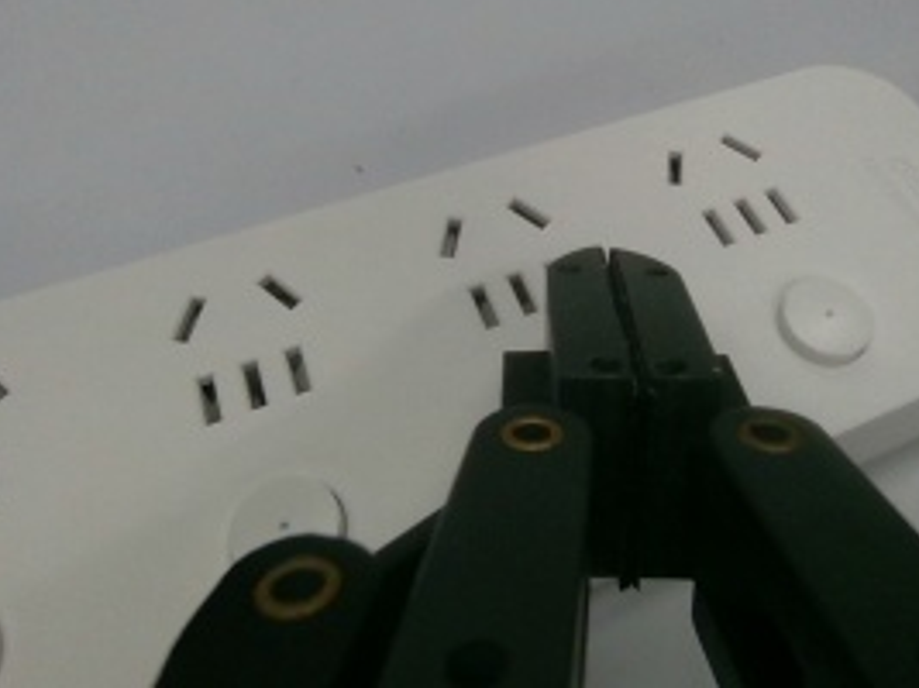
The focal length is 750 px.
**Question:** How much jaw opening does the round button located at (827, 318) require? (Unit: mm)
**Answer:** 14 mm

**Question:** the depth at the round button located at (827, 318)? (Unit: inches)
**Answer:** 4.6 in

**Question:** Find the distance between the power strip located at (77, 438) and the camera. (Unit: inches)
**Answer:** 4.0 in

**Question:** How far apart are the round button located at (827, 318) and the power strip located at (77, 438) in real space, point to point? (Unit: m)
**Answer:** 0.111 m

